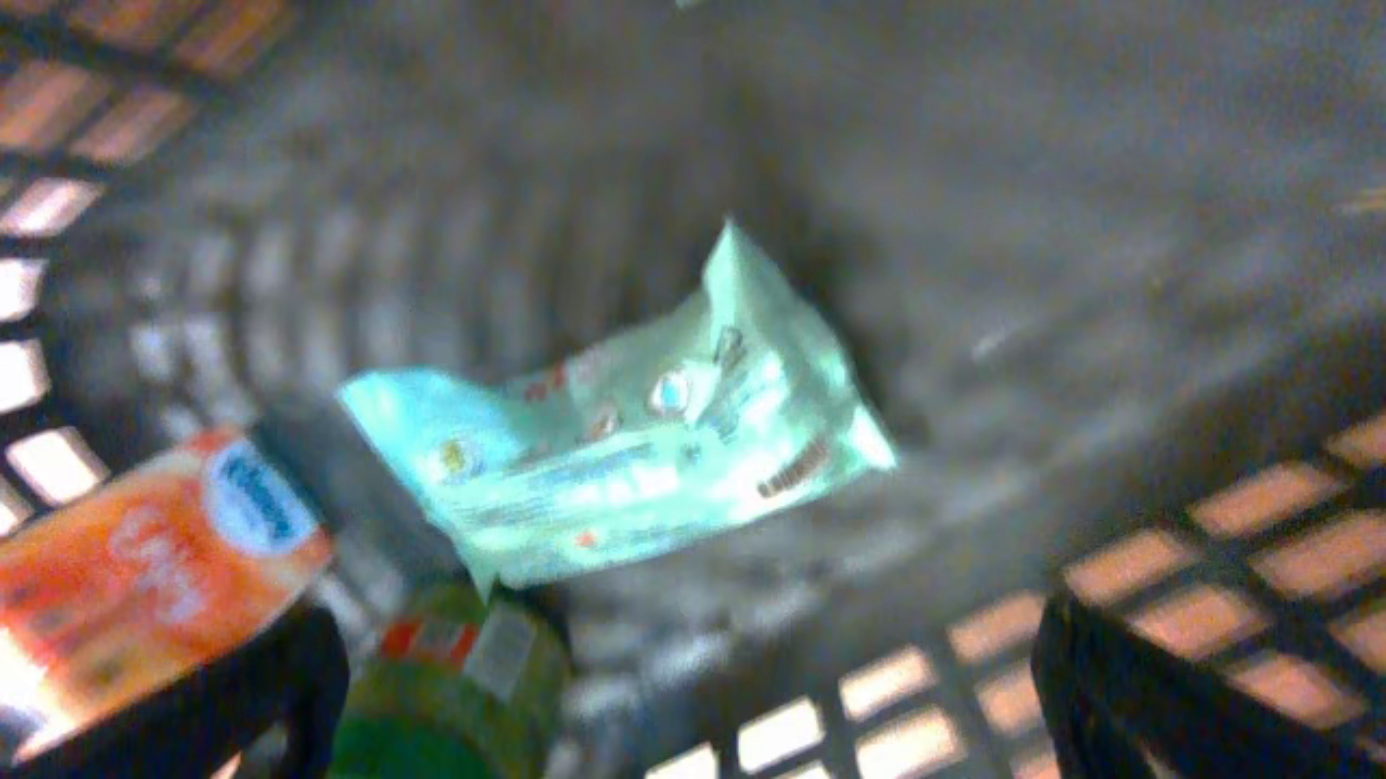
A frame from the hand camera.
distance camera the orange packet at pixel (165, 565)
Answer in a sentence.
I'd say 0.177 m.
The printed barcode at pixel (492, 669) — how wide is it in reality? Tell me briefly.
Just about 0.015 m.
